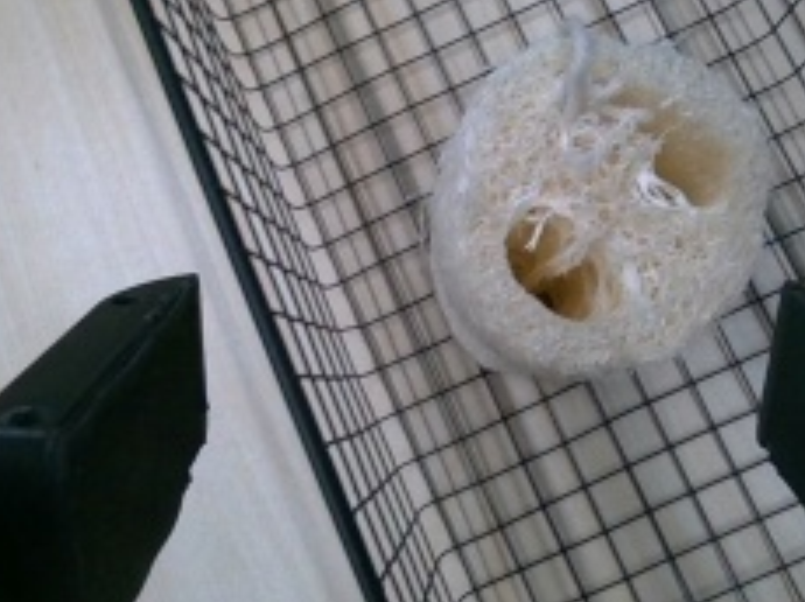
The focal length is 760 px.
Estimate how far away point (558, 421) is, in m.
0.211
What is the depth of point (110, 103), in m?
0.239
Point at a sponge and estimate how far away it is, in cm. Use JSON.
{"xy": [603, 204], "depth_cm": 13.7}
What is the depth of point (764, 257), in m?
0.211
